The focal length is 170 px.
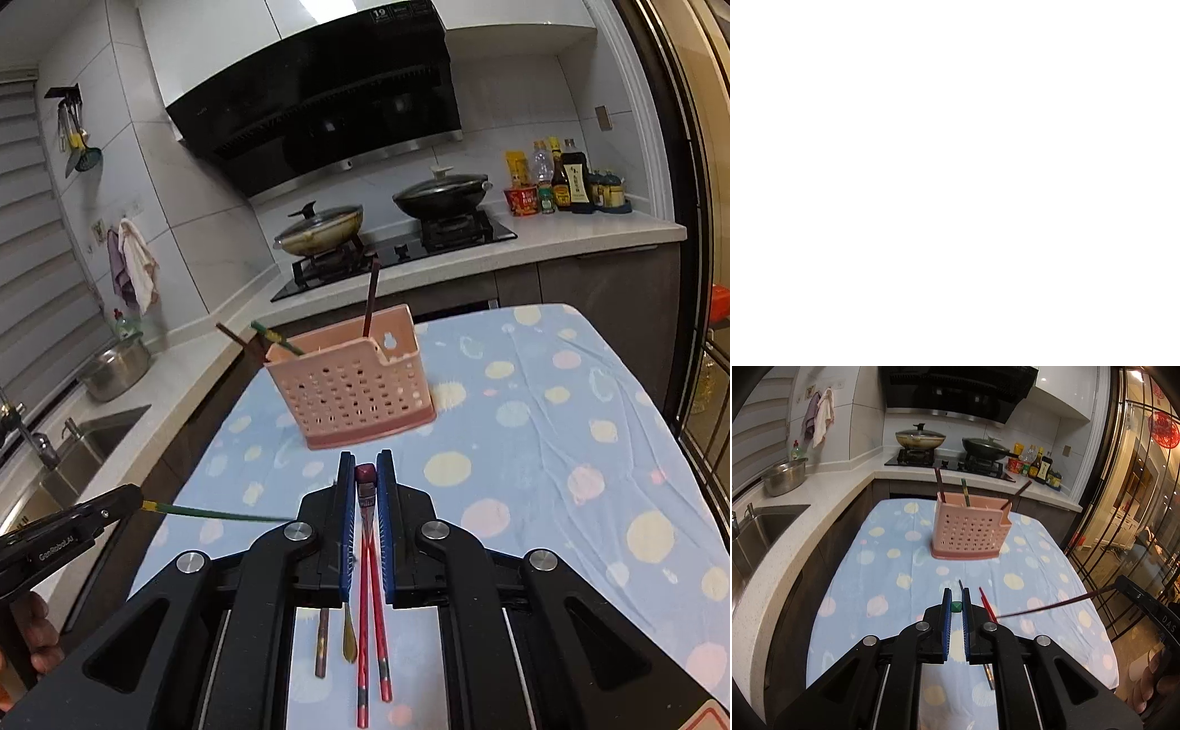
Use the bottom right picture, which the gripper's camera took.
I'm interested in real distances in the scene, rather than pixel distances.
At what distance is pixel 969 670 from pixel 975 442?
1.073 metres

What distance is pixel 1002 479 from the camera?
2.991ft

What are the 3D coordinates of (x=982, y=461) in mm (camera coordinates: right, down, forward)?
(170, -564, 1023)

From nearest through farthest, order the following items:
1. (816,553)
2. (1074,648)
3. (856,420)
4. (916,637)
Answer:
(916,637)
(1074,648)
(816,553)
(856,420)

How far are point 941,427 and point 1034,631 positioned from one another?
134.9 centimetres

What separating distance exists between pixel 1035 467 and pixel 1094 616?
1158mm

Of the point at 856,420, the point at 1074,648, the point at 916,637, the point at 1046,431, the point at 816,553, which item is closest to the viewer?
the point at 916,637

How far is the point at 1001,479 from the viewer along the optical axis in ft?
3.002

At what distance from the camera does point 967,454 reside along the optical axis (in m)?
1.084

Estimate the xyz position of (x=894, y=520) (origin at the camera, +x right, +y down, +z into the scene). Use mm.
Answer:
(-192, -84, 501)

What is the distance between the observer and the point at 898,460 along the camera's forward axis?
875 mm

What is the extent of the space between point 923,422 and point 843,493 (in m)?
0.944

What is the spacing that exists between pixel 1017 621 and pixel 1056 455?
148.2 centimetres

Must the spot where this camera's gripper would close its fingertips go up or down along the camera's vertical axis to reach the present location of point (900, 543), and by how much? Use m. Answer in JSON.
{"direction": "up", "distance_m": 0.047}

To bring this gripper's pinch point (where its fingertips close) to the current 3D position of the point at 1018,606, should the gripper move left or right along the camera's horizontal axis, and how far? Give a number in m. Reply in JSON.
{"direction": "right", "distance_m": 0.135}

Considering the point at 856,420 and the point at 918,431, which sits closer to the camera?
the point at 856,420

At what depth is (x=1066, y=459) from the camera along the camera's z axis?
1051mm

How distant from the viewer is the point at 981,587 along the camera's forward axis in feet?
1.215

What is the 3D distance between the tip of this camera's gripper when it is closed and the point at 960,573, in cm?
26.0

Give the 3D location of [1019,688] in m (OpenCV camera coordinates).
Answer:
(0.020, 0.044, 0.038)

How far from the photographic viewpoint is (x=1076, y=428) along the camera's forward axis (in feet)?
2.802

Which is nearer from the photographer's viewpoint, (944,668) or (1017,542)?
(944,668)

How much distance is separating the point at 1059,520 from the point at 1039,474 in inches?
15.11

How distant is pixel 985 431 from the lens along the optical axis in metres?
1.109

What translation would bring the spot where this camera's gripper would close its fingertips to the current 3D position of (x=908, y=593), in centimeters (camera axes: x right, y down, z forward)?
(-9.4, 5.5, 18.9)

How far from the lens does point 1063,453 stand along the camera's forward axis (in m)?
1.070

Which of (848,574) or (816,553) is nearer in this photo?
(848,574)
